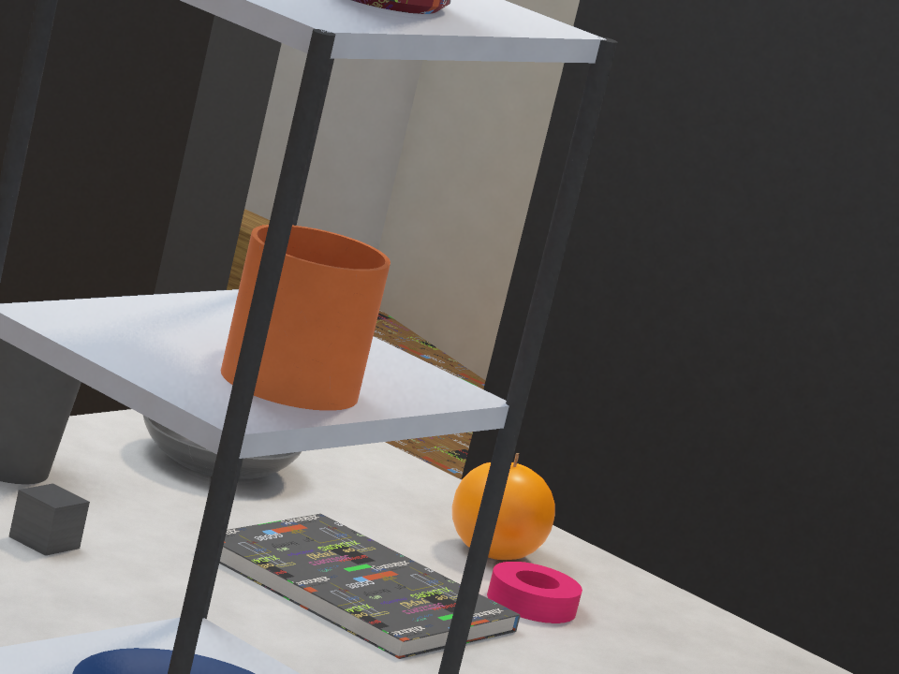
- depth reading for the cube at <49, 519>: 2.16m
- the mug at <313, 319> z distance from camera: 1.79m
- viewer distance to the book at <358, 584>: 2.21m
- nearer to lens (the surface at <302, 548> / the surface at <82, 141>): the surface at <302, 548>
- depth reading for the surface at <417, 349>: 6.18m
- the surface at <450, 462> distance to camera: 5.56m
